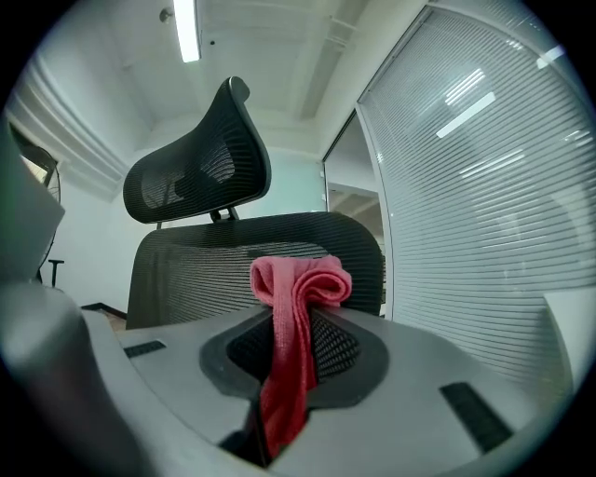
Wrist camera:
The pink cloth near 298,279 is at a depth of 7.9 centimetres.
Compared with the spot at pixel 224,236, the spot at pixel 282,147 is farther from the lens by 161.5 centimetres.
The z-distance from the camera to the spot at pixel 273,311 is 7.1 centimetres.
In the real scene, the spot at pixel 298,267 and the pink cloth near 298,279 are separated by 0.9 centimetres, point to point.
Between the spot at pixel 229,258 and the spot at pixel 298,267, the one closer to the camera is the spot at pixel 298,267.
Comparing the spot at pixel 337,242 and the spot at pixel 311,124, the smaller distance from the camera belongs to the spot at pixel 337,242.
